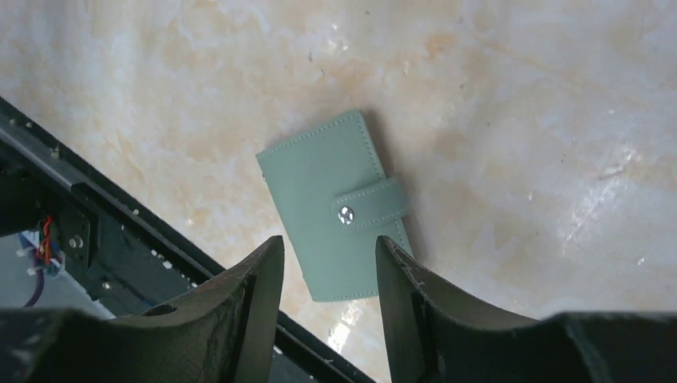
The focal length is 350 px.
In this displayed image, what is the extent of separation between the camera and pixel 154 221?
1.026 feet

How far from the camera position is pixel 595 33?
141 millimetres

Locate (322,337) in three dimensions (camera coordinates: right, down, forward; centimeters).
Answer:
(-1.2, 10.5, 25.2)

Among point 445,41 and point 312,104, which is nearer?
point 445,41

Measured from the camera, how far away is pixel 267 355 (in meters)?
0.108

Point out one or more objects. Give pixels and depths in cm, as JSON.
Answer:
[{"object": "metal stud", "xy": [345, 214], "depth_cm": 19.7}]

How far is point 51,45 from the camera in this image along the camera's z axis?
0.308 metres

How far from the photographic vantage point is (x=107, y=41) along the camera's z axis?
0.898ft

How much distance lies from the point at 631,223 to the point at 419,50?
12.6cm

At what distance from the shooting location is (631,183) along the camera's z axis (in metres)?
0.149

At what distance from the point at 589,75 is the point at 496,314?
0.131 m

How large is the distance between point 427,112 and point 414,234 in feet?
0.226

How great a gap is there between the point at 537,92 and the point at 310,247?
0.149 meters

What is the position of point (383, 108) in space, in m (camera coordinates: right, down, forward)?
(0.024, -0.047, 0.189)

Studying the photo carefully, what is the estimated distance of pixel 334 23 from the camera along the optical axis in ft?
0.620

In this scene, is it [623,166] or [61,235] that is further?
[61,235]

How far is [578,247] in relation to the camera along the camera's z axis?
16.4cm

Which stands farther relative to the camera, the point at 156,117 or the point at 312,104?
the point at 156,117
